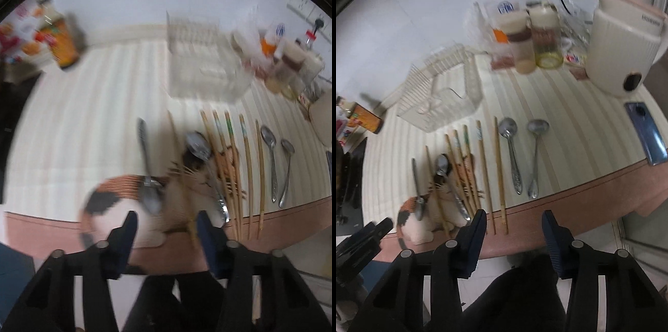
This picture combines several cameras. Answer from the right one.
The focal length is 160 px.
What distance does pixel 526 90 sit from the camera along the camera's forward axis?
328mm

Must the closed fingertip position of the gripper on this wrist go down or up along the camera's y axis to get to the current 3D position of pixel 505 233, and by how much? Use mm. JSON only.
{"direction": "down", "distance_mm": 73}

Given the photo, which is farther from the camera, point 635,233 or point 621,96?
point 635,233

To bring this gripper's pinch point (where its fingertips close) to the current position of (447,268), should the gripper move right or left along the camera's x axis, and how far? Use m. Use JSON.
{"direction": "left", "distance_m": 0.036}

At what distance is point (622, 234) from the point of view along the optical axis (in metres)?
0.742

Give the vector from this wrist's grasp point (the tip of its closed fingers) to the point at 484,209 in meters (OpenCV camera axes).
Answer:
(-0.044, 0.034, 0.149)

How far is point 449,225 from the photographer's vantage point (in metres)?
0.284

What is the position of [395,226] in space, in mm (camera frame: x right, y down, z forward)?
(-284, 152, 321)

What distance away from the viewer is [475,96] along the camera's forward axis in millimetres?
359

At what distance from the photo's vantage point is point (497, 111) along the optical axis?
32.9 centimetres

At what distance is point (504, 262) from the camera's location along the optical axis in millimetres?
916

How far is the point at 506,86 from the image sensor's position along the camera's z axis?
34.5cm

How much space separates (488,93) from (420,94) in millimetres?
257

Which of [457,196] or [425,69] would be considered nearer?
[457,196]

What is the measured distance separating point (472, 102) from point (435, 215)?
25.2 cm

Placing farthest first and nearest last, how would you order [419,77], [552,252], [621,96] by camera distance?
[419,77]
[621,96]
[552,252]

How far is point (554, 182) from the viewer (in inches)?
10.11

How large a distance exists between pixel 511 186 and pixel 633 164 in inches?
9.48

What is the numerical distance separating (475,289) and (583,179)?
3.836ft

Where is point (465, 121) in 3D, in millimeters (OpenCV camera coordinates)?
(-83, -102, 344)

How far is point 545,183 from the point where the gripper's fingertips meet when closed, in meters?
0.148

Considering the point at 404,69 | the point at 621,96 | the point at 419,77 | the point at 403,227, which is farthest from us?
the point at 419,77

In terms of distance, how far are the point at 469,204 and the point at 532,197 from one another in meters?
0.117

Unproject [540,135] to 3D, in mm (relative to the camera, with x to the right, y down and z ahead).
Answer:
(71, -58, 287)

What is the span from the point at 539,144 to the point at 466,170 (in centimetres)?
15.0

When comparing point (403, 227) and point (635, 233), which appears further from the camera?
point (635, 233)

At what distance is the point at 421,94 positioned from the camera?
0.431 m
